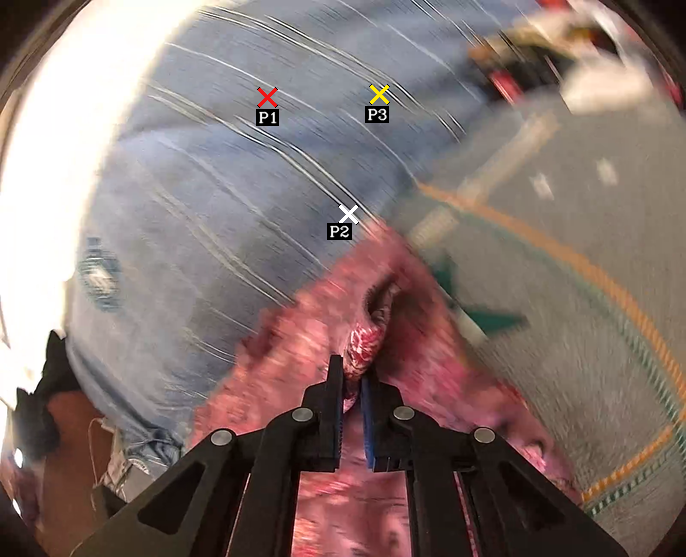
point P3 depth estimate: 22 cm
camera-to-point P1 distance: 21 cm
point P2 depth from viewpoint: 29 cm
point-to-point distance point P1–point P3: 12 cm
